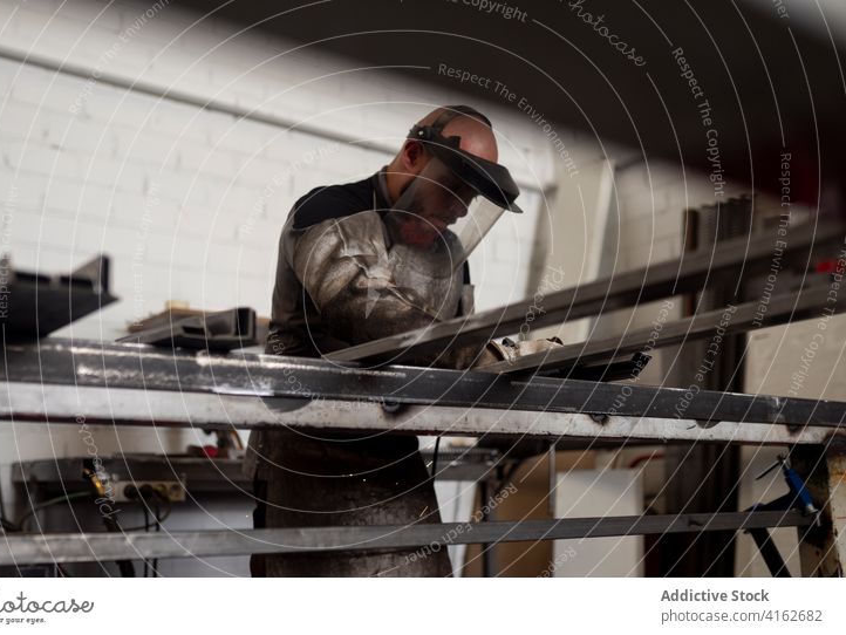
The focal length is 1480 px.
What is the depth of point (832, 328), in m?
4.244
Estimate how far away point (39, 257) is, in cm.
399.4
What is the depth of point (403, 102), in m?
4.654
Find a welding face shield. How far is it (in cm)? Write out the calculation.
Position in the image: (452, 198)
Edges: (451, 270), (458, 137)
Size in the image = √((458 - 451)² + (270 - 137)²) = 133 px
Actual size ≈ 26.6 cm
Distance from the camera = focal length · actual size / size in the image = 1480 · 26.6 / 133 = 296.0 cm
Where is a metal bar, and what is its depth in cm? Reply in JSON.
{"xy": [21, 302], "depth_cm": 208.1}
